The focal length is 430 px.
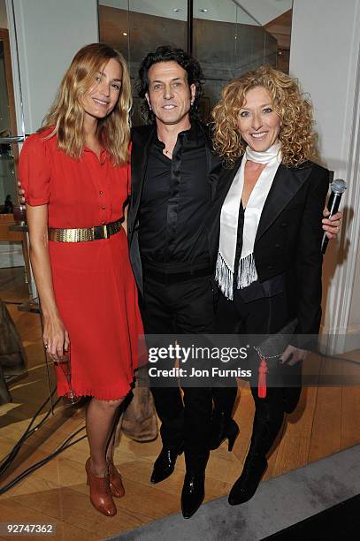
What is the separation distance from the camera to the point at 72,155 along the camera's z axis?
60.9 inches

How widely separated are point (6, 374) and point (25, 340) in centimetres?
18

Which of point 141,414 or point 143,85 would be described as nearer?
point 143,85

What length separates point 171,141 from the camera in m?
1.80

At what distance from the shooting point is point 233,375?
2.11 metres

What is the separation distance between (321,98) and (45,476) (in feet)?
9.28

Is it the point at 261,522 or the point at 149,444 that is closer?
the point at 261,522

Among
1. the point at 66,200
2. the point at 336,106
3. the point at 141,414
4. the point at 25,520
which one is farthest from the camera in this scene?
the point at 336,106

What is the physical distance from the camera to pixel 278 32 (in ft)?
13.3

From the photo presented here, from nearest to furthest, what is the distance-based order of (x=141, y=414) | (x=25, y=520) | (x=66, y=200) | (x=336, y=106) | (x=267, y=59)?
(x=66, y=200), (x=25, y=520), (x=141, y=414), (x=336, y=106), (x=267, y=59)

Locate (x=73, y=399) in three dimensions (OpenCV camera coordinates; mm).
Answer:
(-451, 547, 1814)

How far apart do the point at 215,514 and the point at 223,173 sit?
58.5 inches

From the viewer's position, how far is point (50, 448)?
90.8 inches

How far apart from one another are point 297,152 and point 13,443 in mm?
2004

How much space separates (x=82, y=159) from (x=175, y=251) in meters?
0.52

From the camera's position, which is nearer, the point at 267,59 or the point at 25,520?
the point at 25,520

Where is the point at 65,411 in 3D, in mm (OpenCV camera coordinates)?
(-702, 861, 2607)

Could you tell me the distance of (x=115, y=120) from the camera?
174 centimetres

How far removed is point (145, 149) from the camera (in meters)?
1.78

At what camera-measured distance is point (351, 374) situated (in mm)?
3195

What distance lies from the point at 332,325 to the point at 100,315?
7.45ft

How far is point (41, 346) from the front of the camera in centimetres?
221

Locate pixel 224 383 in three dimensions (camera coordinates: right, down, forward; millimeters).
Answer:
(223, 568, 2152)
